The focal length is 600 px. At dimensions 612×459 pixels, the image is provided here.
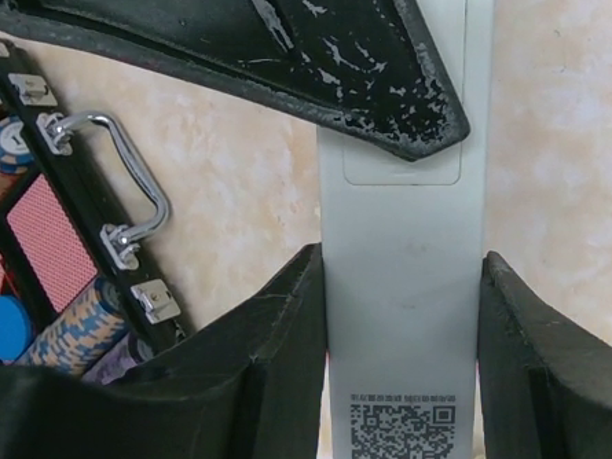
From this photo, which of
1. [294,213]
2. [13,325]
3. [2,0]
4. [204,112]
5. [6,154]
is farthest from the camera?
[13,325]

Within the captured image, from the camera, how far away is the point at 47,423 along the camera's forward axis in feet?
0.12

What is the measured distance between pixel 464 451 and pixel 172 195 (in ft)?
1.04

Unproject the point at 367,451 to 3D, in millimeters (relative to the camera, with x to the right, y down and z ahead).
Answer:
(16, 54, 149)

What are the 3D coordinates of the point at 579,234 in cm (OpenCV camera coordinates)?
(13.7, 0.3, 28.1)

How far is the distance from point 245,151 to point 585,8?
21.9cm

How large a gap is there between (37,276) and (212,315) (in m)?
0.15

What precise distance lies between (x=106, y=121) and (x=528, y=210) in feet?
0.98

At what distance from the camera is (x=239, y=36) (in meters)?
0.10

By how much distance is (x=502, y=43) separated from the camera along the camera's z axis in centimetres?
29.0

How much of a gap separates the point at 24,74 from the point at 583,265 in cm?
40.3

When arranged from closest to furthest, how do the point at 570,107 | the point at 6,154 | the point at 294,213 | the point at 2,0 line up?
1. the point at 2,0
2. the point at 570,107
3. the point at 294,213
4. the point at 6,154

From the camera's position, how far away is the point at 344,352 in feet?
0.46

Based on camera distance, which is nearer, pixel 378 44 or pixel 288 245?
pixel 378 44

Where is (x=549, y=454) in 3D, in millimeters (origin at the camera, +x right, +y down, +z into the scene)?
(27, 25, 64)

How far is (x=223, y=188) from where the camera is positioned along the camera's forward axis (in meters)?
0.40

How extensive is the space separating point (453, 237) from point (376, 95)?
3.7 centimetres

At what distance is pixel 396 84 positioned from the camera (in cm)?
10.5

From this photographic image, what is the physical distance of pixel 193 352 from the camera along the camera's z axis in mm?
89

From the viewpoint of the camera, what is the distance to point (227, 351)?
89 mm

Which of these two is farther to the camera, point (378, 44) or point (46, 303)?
point (46, 303)

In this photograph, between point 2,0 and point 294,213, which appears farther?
point 294,213

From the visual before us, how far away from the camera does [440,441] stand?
145 millimetres
